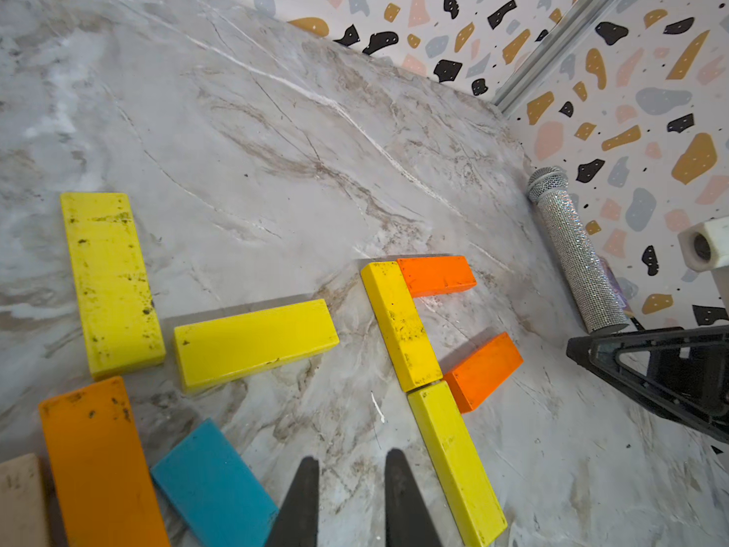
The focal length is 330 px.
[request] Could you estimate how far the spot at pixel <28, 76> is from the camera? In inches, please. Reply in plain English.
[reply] It's roughly 7 inches from the lens.
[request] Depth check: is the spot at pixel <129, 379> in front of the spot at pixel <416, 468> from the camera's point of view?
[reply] Yes
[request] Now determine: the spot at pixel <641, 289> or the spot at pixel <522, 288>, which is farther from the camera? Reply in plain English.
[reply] The spot at pixel <641, 289> is deeper.
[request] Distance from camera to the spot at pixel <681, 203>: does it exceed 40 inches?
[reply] No
